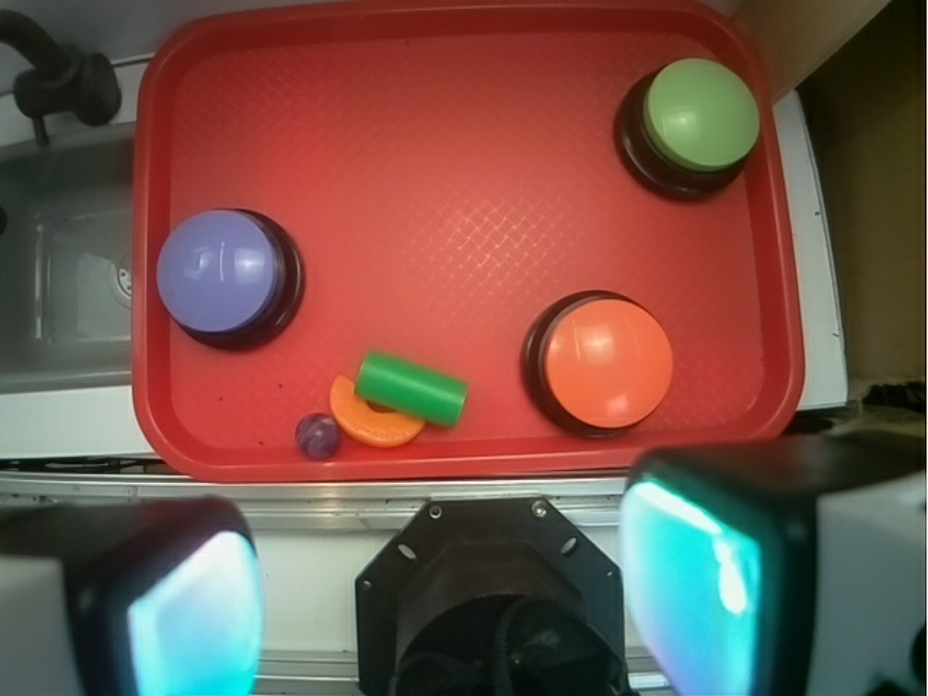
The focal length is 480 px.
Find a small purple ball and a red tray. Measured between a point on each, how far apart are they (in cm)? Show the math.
Small purple ball: at (316, 434), depth: about 29.1 cm
Red tray: at (435, 176), depth: about 31.8 cm
Offset across the image: about 18.3 cm
Depth offset = 31.8 - 29.1 = 2.7 cm
Total distance = sqrt(offset across the image^2 + depth offset^2) = sqrt(18.3^2 + 2.7^2) = 18.5 cm
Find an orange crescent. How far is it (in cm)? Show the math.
Position in the image: (374, 419)
Edges: (329, 396), (408, 441)
Apparent span = sqrt((408 - 329)^2 + (441 - 396)^2) = 91 px
True span: about 5.7 cm
Depth = focal length * true span / apparent span = 480 * 5.7 / 91 = 30.1 cm
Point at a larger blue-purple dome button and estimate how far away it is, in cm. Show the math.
Position in the image: (226, 274)
Edges: (157, 279), (299, 279)
Apparent span = 299 - 157 = 142 px
True span: about 8.4 cm
Depth = focal length * true span / apparent span = 480 * 8.4 / 142 = 28.4 cm
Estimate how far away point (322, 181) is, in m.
0.32
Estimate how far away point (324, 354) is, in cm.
30.9
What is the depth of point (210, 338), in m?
0.29
